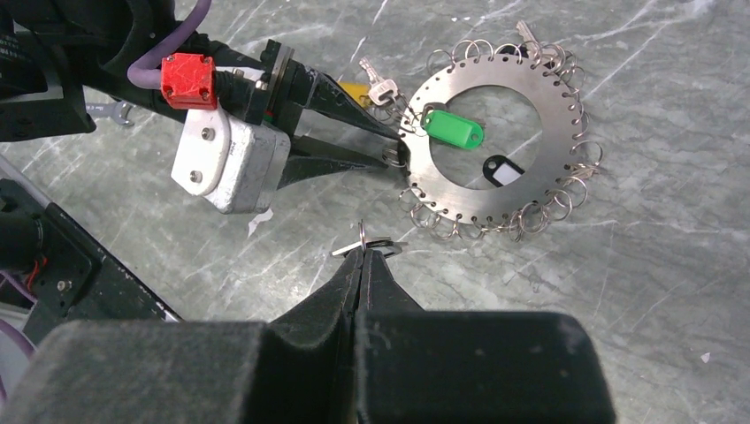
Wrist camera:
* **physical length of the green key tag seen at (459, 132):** 4.8 cm
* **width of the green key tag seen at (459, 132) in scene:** 2.3 cm
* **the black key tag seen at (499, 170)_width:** 2.7 cm
